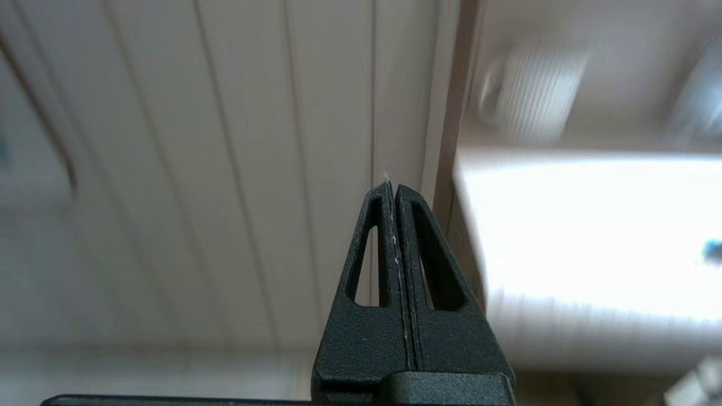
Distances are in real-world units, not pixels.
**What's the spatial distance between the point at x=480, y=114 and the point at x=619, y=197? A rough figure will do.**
approximately 20 cm

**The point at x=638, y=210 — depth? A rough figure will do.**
approximately 36 cm

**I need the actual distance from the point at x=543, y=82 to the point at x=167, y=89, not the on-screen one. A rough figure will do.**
approximately 49 cm

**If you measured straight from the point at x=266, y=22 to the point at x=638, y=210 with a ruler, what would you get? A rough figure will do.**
approximately 46 cm

